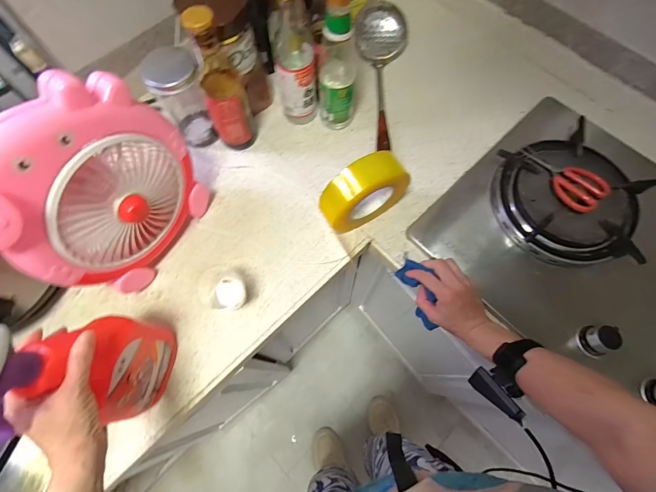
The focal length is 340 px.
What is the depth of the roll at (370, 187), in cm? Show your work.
Edge pixels: (324, 217), (402, 164)
Real size ≈ 14.9 cm
Size in pixels = √((402 − 324)² + (217 − 164)²) = 94 px
Distance = focal length × real size ÷ size in pixels = 340 × 14.9 ÷ 94 = 53.9 cm
